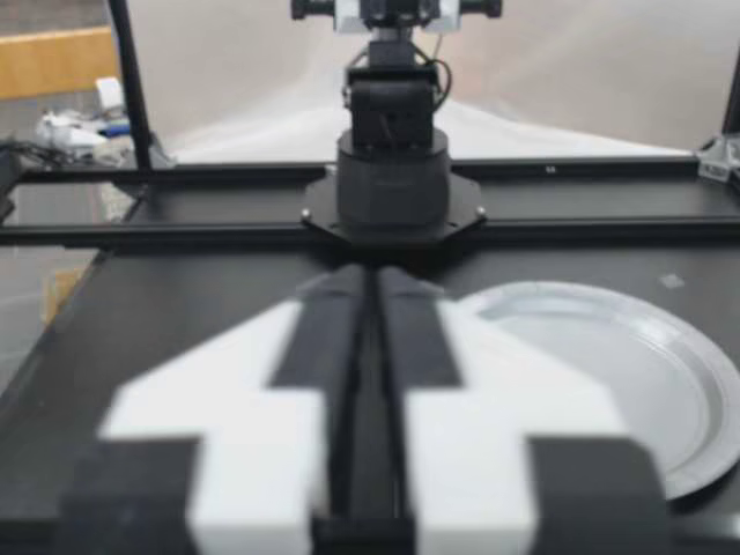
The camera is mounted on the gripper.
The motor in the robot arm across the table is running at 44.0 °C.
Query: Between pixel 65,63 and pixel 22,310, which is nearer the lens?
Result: Pixel 22,310
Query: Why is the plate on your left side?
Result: It isn't; it's on the right.
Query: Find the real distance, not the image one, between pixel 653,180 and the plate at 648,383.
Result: Roughly 43.4 cm
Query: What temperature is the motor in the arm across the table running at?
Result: It is running at 44.0 °C.
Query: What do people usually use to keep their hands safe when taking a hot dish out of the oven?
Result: Oven mitts
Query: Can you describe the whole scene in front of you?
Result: My black and white gripper fingers are in the foreground, closed together above a black table. A round silvery plate lies on the right, and another robot arm is mounted on the frame across from me. Behind it hangs a pale sheet, with some clutter visible off to the left.
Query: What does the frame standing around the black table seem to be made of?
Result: It seems to be made of black metal bars.
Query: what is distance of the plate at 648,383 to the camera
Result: Roughly 58.5 cm
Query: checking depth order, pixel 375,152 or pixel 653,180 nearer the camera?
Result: Pixel 375,152
